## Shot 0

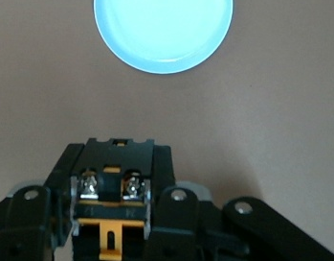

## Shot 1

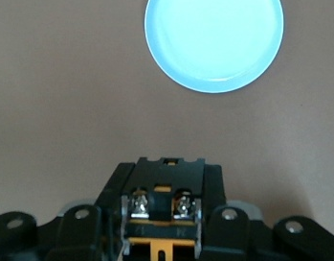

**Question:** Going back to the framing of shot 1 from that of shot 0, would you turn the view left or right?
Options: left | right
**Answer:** left

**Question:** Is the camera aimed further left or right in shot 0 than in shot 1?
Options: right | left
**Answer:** right

